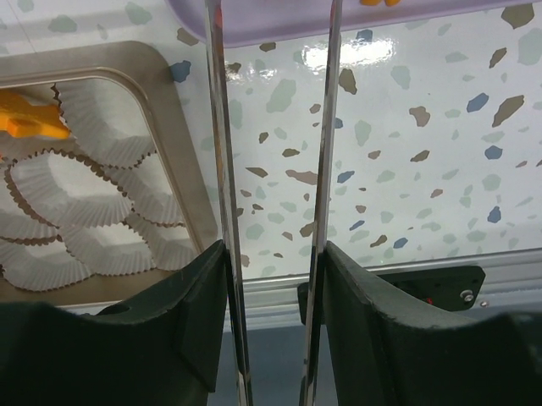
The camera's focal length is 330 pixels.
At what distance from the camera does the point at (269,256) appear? 336 millimetres
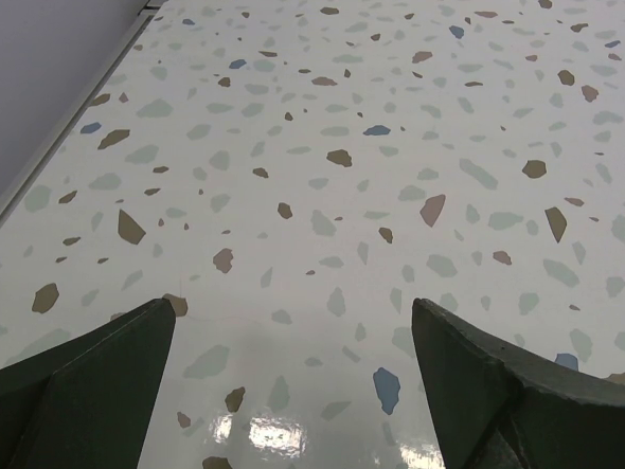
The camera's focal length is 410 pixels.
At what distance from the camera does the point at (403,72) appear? 341 millimetres
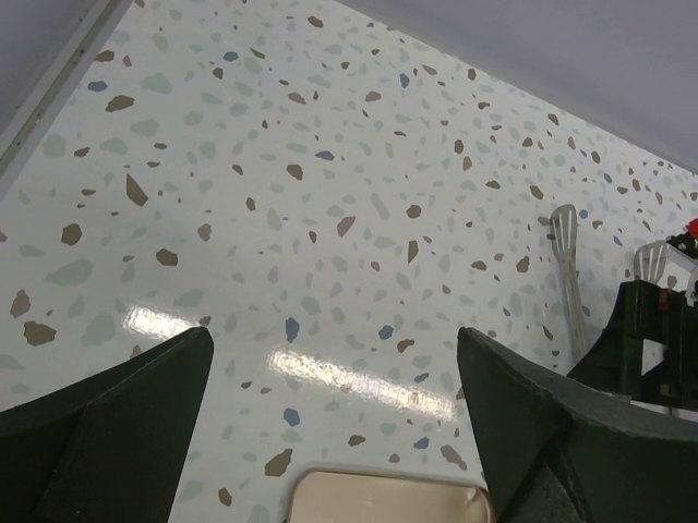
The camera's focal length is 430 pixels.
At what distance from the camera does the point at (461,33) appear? 541 millimetres
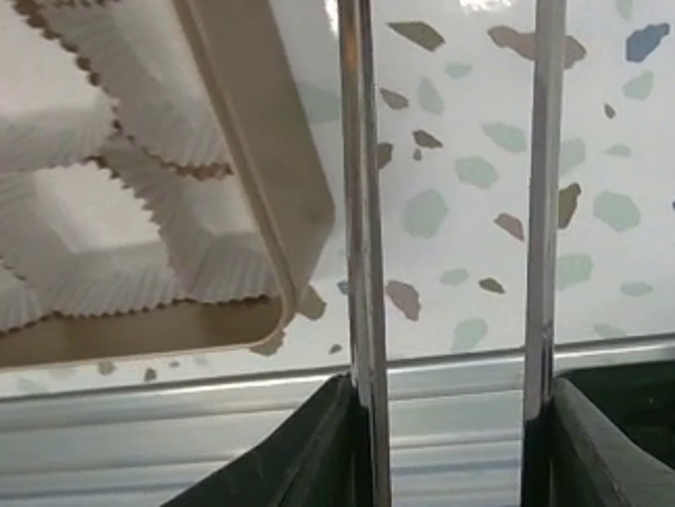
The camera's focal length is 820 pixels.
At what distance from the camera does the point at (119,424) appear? 404 millimetres
